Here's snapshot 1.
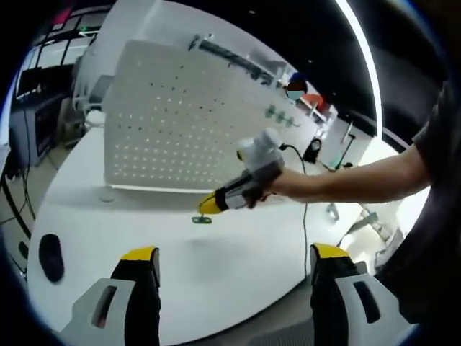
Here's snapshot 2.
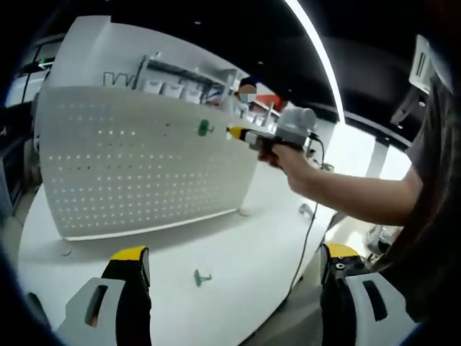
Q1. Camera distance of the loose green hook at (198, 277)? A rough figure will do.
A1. 293mm

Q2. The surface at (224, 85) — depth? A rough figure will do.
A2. 2392mm

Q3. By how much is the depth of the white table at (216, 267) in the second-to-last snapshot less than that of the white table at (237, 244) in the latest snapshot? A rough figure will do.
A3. 175mm

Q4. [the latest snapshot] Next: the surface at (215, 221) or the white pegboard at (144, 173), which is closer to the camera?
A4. the white pegboard at (144, 173)

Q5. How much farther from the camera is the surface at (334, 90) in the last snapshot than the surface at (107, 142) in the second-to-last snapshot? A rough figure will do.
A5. 2125mm

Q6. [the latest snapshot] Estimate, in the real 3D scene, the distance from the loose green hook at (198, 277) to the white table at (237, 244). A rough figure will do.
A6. 196mm

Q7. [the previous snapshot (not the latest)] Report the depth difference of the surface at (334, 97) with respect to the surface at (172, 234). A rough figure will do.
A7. 3067mm

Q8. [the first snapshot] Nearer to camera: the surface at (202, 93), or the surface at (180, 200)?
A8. the surface at (202, 93)

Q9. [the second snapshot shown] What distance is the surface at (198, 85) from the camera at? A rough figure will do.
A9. 2598mm

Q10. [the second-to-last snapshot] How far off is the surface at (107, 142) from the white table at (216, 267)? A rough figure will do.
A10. 378mm

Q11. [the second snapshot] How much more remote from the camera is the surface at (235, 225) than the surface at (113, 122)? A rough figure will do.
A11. 341mm

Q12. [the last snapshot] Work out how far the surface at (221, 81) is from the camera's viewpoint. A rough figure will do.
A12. 2346mm

